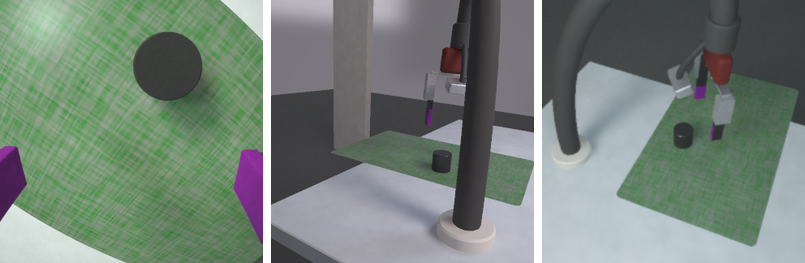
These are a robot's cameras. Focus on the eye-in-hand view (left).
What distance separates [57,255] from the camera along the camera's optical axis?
272 mm

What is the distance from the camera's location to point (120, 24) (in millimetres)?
174

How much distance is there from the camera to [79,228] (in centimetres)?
25.0

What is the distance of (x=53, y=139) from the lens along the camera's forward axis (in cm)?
21.1

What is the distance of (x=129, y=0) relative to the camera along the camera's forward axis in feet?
0.547

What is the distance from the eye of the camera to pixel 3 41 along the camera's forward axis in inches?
7.00

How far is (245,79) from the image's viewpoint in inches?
7.36

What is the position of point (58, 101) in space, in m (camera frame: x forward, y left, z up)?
(0.198, 0.066, 0.027)

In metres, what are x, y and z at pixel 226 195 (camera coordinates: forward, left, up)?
(0.231, -0.105, -0.072)

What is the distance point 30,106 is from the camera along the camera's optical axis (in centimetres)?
20.0

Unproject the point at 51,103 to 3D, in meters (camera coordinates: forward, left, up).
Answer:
(0.198, 0.073, 0.025)

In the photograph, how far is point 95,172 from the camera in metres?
0.222
